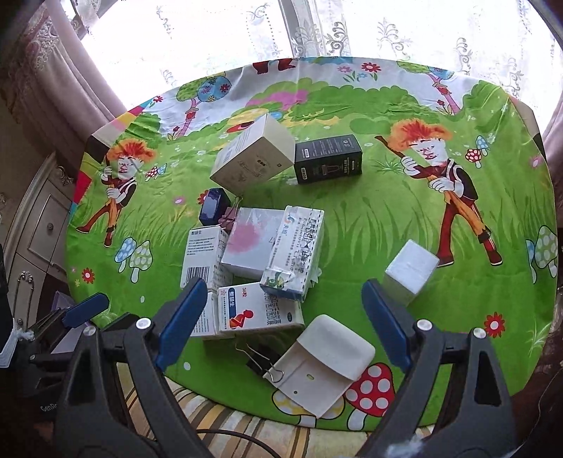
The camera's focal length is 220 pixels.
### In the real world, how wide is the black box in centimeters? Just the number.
5.1

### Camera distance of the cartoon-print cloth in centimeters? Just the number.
21.1

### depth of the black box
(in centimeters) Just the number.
23.8

